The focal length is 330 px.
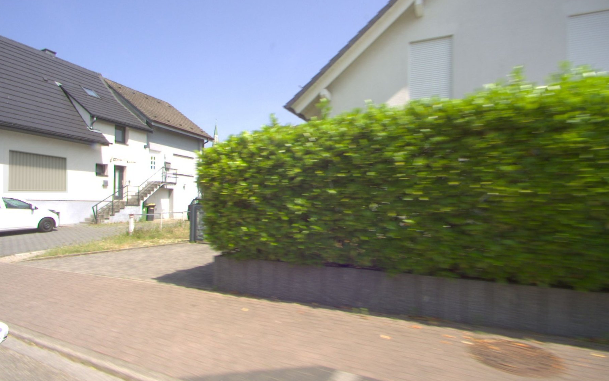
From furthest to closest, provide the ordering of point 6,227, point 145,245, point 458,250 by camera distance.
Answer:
1. point 6,227
2. point 145,245
3. point 458,250

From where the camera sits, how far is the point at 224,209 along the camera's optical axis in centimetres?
514

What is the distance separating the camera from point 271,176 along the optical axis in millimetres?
4758

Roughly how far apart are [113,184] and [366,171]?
63.3 ft

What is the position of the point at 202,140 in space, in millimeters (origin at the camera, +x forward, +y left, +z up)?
(26667, 8195, 3883)

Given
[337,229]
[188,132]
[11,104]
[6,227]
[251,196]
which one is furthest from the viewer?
[188,132]

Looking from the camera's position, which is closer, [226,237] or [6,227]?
[226,237]

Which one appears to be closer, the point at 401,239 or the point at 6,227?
the point at 401,239

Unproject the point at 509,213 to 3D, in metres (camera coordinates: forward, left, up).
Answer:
(3.54, -2.18, -0.23)

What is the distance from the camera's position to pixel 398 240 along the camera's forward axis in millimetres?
4080

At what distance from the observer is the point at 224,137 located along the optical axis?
5.09 meters

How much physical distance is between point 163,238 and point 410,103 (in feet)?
37.3

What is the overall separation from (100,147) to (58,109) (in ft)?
8.33

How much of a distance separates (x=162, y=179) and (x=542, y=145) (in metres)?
21.5

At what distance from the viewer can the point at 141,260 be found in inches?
314

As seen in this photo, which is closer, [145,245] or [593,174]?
[593,174]

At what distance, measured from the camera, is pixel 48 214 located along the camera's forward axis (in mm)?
13422

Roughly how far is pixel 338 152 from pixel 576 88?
2.52 meters

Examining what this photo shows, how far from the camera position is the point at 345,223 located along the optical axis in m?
4.37

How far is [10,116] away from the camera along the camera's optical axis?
1421 centimetres

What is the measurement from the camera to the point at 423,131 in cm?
386

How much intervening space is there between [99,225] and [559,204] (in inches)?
681

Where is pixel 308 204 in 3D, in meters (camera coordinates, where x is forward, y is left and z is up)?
(4.49, -0.05, -0.18)
